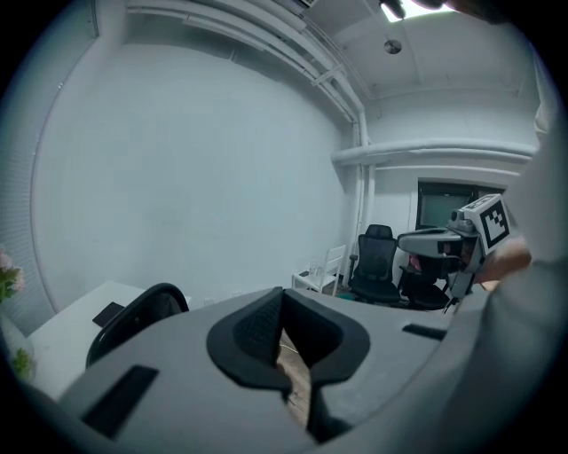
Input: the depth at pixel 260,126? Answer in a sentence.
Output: It's about 1.08 metres away.
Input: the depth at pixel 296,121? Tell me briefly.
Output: Around 1.34 metres.
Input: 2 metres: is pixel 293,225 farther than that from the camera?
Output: No.
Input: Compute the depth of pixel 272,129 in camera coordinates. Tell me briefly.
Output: Maybe 1.16 metres.
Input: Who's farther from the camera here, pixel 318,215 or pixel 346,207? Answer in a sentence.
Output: Pixel 346,207 is farther.
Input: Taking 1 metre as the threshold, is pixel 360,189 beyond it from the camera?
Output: Yes.
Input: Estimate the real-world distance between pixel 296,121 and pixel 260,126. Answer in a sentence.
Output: They're about 0.54 metres apart.
